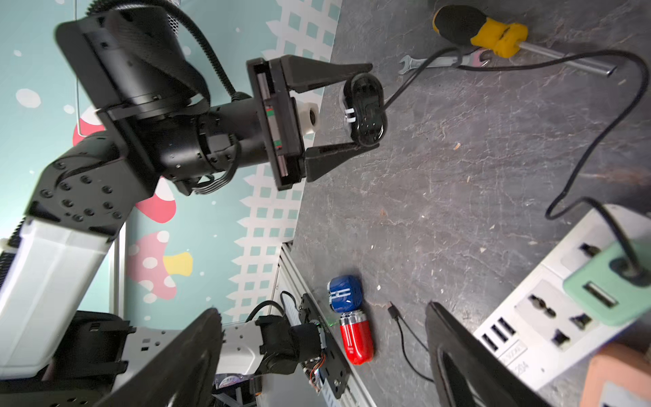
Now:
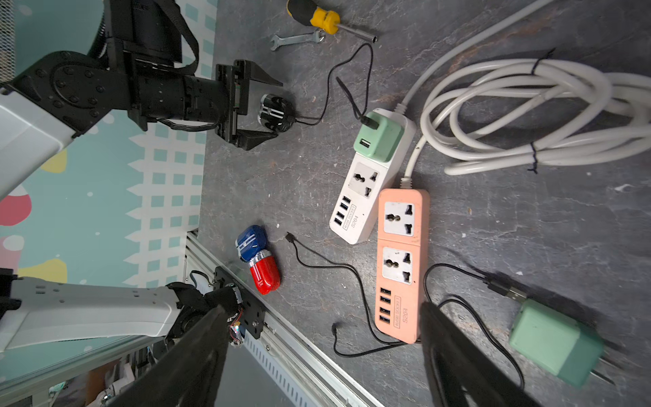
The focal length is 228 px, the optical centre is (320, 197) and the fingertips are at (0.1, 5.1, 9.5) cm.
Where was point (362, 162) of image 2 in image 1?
[558, 286]
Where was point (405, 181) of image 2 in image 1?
out of view
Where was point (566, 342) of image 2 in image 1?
out of view
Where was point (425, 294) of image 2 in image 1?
out of view
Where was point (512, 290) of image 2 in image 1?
out of view
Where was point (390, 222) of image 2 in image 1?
out of view
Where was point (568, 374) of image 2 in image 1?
out of view
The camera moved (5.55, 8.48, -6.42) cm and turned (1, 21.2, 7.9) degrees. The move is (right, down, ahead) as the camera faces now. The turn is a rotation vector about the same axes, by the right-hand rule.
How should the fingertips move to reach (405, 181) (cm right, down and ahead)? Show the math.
Same point in image 1: out of view, so can't triangulate
Depth by eye: about 26.6 cm
Right of the camera: about 10.0 cm
Down from the camera: about -1.7 cm
From the fingertips = (right, down, depth) - fingertips = (10.0, -1.7, 26.6) - (0.1, 5.1, 9.5) = (9.9, -6.8, 17.1) cm
Between the fingers? no
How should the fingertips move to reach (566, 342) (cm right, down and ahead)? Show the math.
Same point in image 1: out of view, so can't triangulate
Depth by eye: about 17.9 cm
Right of the camera: about 19.4 cm
Down from the camera: about 10.7 cm
From the fingertips = (right, down, depth) - fingertips = (19.4, 10.7, 17.9) - (0.1, 5.1, 9.5) = (19.3, 5.6, 8.4) cm
Between the fingers? no
